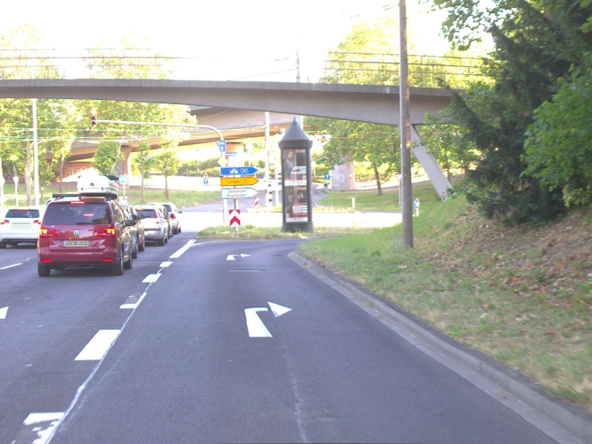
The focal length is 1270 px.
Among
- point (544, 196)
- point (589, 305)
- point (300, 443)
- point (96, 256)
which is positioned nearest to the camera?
point (300, 443)

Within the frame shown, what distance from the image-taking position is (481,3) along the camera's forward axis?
32.0 metres

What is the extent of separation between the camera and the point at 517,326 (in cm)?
1352

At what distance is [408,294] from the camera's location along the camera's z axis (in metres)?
17.4

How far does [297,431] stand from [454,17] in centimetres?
2424

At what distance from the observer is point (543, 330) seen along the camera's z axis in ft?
41.8

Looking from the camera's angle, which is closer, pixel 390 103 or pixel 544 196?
pixel 544 196

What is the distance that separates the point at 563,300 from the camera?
15.8 m

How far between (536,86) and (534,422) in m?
15.5

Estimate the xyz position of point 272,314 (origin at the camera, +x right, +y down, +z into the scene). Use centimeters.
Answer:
(-32, 122, 1688)

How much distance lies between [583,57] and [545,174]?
12.3 ft

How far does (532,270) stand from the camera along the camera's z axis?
18.7m

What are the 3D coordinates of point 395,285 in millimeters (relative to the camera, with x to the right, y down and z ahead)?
(1482, 947, 18889)

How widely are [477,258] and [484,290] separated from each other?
5633 millimetres

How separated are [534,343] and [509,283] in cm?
629

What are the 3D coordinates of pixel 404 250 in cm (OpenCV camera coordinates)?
(252, 65, 2934)

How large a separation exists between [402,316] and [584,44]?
632 cm

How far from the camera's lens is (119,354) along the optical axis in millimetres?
12467

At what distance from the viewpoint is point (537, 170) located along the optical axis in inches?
878

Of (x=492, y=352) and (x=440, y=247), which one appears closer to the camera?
(x=492, y=352)

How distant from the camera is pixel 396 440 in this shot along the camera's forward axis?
26.6ft

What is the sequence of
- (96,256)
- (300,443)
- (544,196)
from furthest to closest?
(96,256) > (544,196) > (300,443)

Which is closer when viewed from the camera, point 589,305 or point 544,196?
point 589,305
